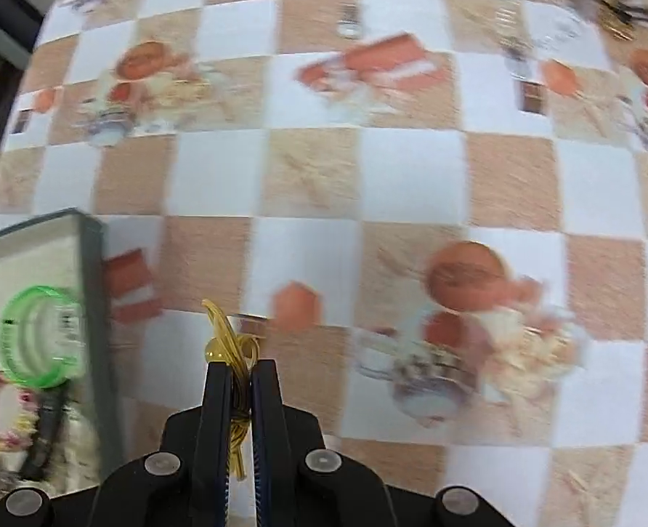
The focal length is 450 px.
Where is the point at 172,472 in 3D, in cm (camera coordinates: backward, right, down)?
(-7.2, -2.6, 3.8)

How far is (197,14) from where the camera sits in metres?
0.328

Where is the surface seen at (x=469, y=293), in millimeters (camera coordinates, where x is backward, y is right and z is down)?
(-256, 87, 17)

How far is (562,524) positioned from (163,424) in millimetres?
269

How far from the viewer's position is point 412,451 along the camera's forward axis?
0.241 m

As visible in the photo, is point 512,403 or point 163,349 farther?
point 163,349

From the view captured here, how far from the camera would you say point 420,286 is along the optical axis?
26.1 centimetres

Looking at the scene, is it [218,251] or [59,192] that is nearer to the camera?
[218,251]

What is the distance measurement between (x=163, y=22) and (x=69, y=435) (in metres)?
0.341

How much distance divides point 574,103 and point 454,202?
0.410ft

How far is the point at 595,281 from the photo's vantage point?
0.245m

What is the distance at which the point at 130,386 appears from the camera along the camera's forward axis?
272 mm

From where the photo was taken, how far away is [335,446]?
0.248 meters

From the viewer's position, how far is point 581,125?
0.265 m

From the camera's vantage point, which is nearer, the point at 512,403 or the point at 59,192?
the point at 512,403

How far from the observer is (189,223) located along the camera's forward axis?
29.0 centimetres

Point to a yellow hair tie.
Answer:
(227, 342)

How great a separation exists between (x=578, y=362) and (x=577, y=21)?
256mm
